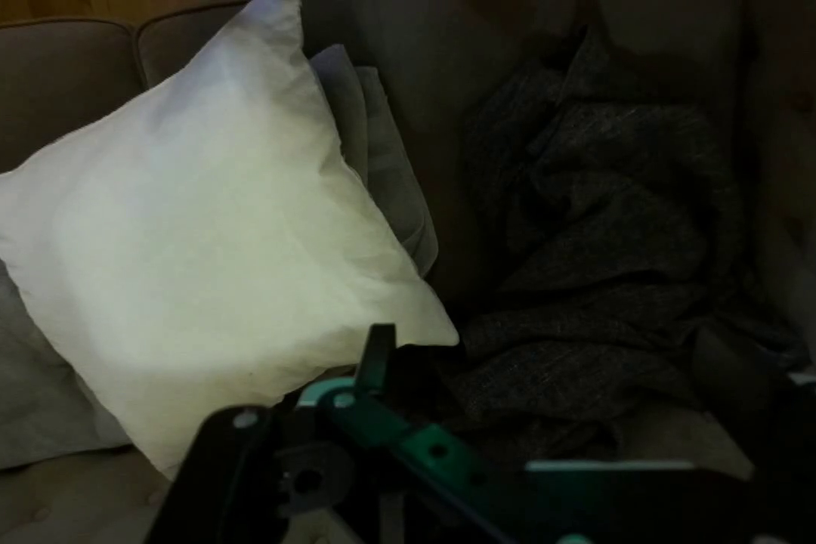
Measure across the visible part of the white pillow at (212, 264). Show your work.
Actual span ≈ 46.4 cm
Edge pixels: (67, 361), (401, 141)
Apparent span = √((401 − 67)² + (361 − 141)²) = 400 px
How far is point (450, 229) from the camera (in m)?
0.771
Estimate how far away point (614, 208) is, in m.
0.682
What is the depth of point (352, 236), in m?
0.588
